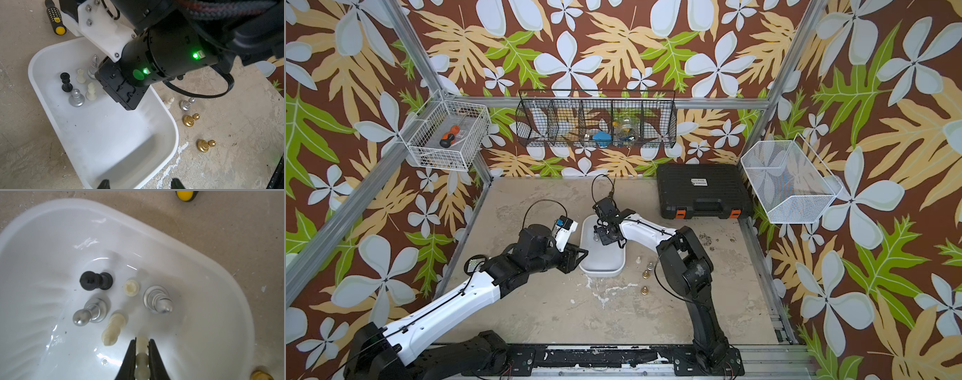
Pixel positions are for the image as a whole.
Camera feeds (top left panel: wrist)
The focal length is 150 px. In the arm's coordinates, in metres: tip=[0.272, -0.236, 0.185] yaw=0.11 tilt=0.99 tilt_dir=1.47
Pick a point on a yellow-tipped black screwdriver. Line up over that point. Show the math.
Yellow-tipped black screwdriver: pixel (55, 18)
Spot straight below the gripper: (109, 187)
Error right in the image ~ -0.146 m
Error up in the image ~ 0.293 m
Image right, in the arm's axes = (cos(yaw), sin(yaw)) = (cos(0.11), sin(0.11)) = (0.994, 0.110)
Image up, in the arm's axes = (-sin(yaw), cos(yaw)) = (-0.110, 0.994)
Move = error right * image right + error up * image up = -0.146 * (0.994, 0.110) + 0.293 * (-0.110, 0.994) = (-0.177, 0.275) m
Goal = tip + move = (0.272, -0.236) + (-0.177, 0.275) = (0.095, 0.039) m
Distance to move = sqrt((-0.177)**2 + 0.275**2) = 0.327 m
Lined up to begin with (within 0.02 m)? 0.327 >= 0.02, so no
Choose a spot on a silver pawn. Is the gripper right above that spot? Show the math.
Silver pawn: pixel (76, 98)
Spot straight below the gripper: (109, 187)
Error right in the image ~ -0.076 m
Error up in the image ~ 0.135 m
Image right, in the arm's axes = (cos(yaw), sin(yaw)) = (cos(0.11), sin(0.11)) = (0.994, 0.110)
Image up, in the arm's axes = (-sin(yaw), cos(yaw)) = (-0.110, 0.994)
Move = error right * image right + error up * image up = -0.076 * (0.994, 0.110) + 0.135 * (-0.110, 0.994) = (-0.090, 0.126) m
Goal = tip + move = (0.272, -0.236) + (-0.090, 0.126) = (0.182, -0.110) m
Distance to move = sqrt((-0.090)**2 + 0.126**2) = 0.155 m
Lined up (within 0.02 m)? 0.155 >= 0.02, so no
